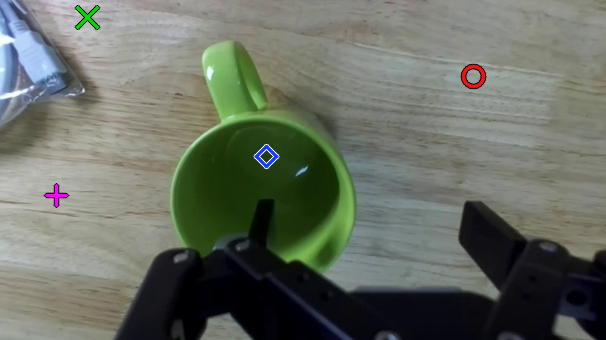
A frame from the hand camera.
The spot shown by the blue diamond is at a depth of 244 mm.
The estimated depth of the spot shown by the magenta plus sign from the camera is 260 mm.
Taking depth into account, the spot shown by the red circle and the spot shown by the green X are 257 mm apart.
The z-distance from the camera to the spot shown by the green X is 225 mm.
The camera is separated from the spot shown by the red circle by 234 mm.
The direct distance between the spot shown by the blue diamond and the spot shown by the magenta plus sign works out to 162 mm.
